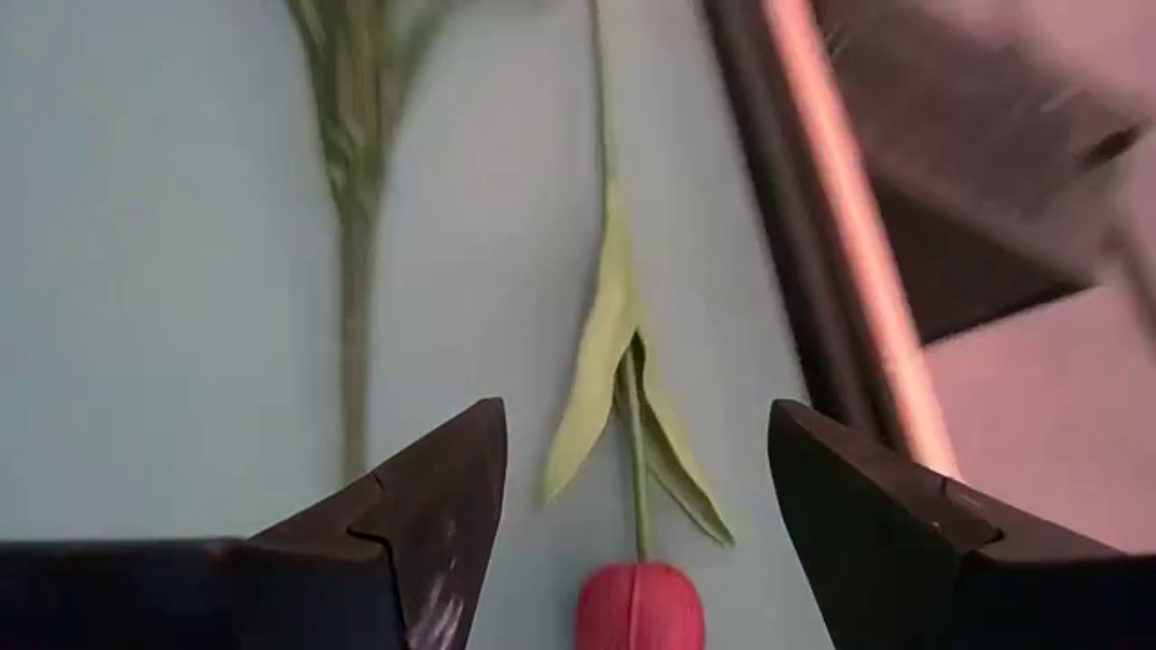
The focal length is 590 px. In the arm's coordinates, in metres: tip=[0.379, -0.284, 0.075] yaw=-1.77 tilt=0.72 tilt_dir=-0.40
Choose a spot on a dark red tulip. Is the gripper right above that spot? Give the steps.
Dark red tulip: at (636, 607)
Going straight down, the gripper lands at: (576, 470)
Offset right in the image: about 0.013 m
Offset up in the image: about -0.037 m
Image right, in the arm's axes = (cos(yaw), sin(yaw)) = (cos(-1.77), sin(-1.77)) = (-0.198, -0.980)
Image up, in the arm's axes = (-sin(yaw), cos(yaw)) = (0.980, -0.198)
Move = offset right * image right + offset up * image up = 0.013 * (-0.198, -0.980) + (-0.037) * (0.980, -0.198) = (-0.039, -0.005) m
Target = tip + move = (0.379, -0.284) + (-0.039, -0.005) = (0.340, -0.289) m
Distance to move = sqrt((-0.039)^2 + (-0.005)^2) = 0.039 m
Lined up (within 0.02 m)? 0.039 >= 0.02, so no
